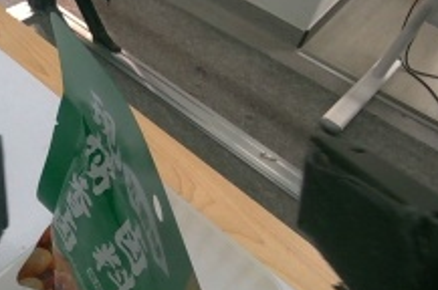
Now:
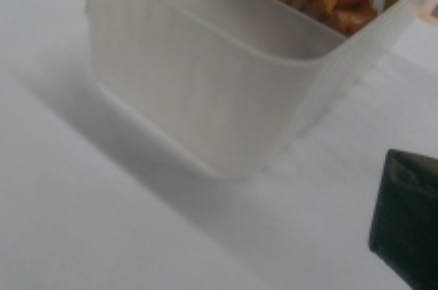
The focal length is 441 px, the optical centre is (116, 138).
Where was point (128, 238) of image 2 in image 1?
out of view
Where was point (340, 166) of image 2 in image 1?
out of view
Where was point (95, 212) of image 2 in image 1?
out of view
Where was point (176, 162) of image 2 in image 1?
out of view
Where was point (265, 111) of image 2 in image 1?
out of view
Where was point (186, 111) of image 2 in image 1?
out of view
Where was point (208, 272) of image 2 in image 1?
out of view
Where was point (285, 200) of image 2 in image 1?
out of view
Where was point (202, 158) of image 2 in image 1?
out of view
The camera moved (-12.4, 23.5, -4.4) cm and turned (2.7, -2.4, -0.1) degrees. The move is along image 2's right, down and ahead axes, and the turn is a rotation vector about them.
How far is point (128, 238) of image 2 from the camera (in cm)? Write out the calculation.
In image 1: out of view, so can't triangulate
Estimated depth ≈ 22.1 cm
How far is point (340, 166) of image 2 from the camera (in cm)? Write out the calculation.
In image 1: out of view, so can't triangulate
Estimated depth ≈ 26.2 cm
